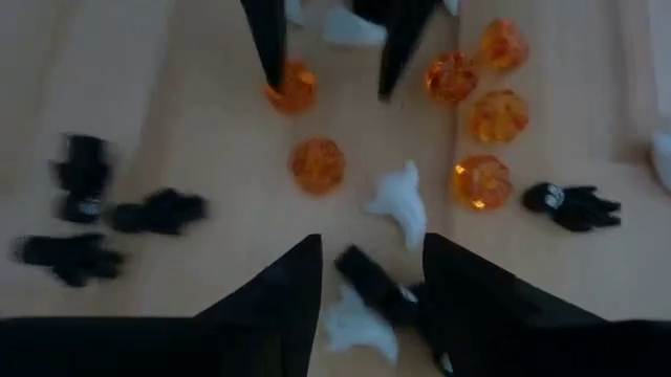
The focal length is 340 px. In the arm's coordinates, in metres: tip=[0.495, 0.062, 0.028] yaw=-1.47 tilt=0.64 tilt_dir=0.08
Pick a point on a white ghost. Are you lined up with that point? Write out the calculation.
White ghost: pixel (358, 328)
Where the gripper would land if it went straight down: (362, 255)
Gap right in the picture: about -0.002 m
Gap up in the picture: about -0.027 m
Picture right, in the arm's axes = (cos(yaw), sin(yaw)) = (cos(-1.47), sin(-1.47)) = (0.101, -0.995)
Picture up, in the arm's axes = (-sin(yaw), cos(yaw)) = (0.995, 0.101)
Move = gap right * picture right + gap up * picture up = -0.002 * (0.101, -0.995) + (-0.027) * (0.995, 0.101) = (-0.027, -0.001) m
New position = tip + move = (0.495, 0.062) + (-0.027, -0.001) = (0.468, 0.061) m
Length of the move = sqrt((-0.027)^2 + (-0.001)^2) = 0.027 m
Lined up (within 0.02 m)? 0.027 >= 0.02, so no
